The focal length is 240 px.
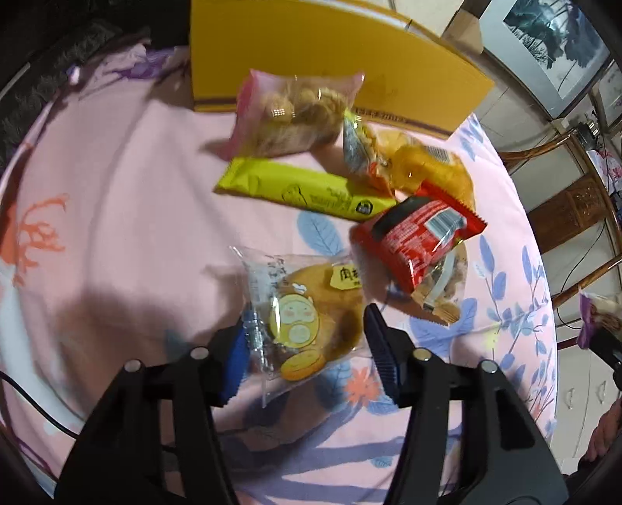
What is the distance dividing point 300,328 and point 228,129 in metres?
0.180

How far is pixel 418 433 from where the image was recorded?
0.134 feet

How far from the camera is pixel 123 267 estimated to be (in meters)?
0.123

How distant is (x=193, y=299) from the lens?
130mm

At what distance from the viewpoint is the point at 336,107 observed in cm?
15.3

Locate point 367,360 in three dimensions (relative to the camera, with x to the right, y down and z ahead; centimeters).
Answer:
(3.7, 7.4, 14.2)

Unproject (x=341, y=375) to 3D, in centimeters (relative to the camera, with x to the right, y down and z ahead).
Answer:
(1.9, 8.1, 13.4)

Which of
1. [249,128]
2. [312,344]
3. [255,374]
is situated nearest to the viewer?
[312,344]

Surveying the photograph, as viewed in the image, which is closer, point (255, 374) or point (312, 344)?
point (312, 344)

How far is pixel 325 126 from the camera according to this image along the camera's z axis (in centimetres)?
16.7

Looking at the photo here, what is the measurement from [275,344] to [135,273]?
10.5 centimetres

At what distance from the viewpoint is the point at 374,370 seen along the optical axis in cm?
14.0

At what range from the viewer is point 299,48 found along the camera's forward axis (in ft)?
0.473

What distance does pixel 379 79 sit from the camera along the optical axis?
0.181m

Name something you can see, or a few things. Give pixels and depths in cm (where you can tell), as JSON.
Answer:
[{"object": "yellow-green bar", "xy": [303, 190], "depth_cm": 16.1}, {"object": "clear-wrapped bun packet", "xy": [311, 306]}, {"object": "red packet", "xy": [416, 237], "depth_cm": 13.6}, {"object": "golden bag", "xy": [432, 163], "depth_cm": 18.2}]

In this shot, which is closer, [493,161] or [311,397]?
[311,397]

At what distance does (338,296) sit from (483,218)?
240mm

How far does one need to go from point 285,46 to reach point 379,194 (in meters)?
0.145
